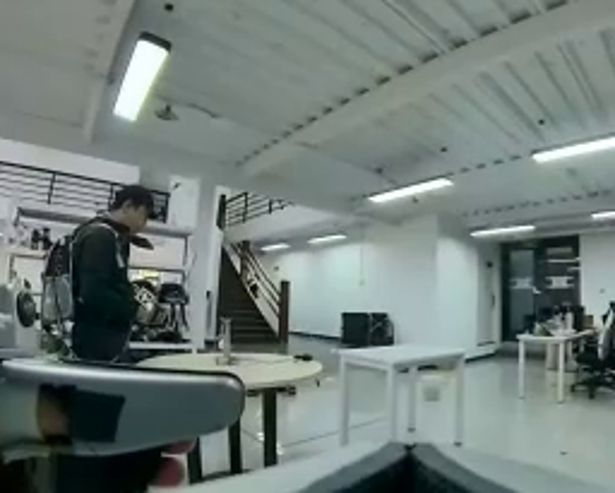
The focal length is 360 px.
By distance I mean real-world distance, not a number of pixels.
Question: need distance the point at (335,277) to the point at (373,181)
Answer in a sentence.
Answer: Measured point to point, the point at (335,277) and the point at (373,181) are 1.93 m apart.

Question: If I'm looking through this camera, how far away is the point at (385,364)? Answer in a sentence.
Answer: From the viewpoint of this photo, the point at (385,364) is 2.16 m away.

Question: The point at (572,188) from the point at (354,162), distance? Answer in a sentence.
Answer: Measured point to point, the point at (572,188) and the point at (354,162) are 3.12 m apart.

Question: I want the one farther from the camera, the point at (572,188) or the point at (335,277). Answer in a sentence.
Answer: Between the point at (572,188) and the point at (335,277), the one lying at greater depth is the point at (335,277).

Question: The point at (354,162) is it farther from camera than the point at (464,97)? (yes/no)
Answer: Yes

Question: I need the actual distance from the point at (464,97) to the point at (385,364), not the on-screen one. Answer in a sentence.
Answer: The 3D distance between the point at (464,97) and the point at (385,364) comes to 2.29 m.

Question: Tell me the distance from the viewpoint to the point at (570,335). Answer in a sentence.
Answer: The camera is separated from the point at (570,335) by 3.42 m.

